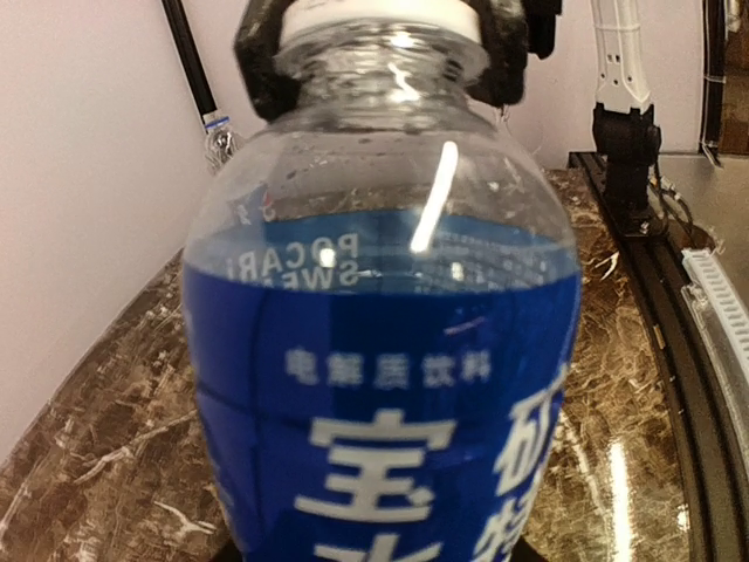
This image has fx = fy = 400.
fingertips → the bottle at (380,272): 6.9 centimeters
